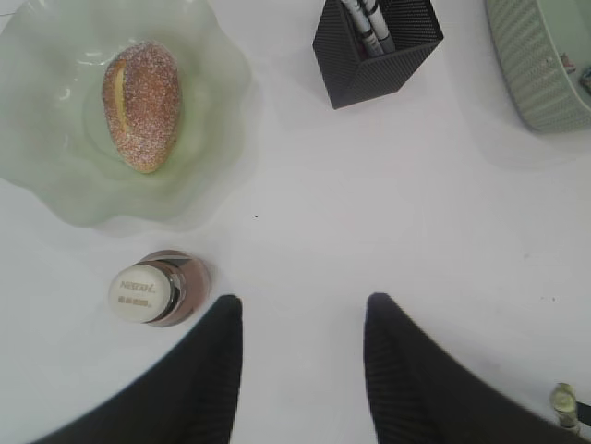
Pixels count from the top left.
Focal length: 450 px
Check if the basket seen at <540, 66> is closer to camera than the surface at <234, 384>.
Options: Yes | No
No
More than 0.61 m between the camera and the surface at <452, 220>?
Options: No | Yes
No
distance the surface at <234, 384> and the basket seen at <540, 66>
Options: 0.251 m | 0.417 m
0.417 m
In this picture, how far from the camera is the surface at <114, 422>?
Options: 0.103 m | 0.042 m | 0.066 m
0.066 m
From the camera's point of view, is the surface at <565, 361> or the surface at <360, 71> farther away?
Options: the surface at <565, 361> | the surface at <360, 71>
the surface at <565, 361>
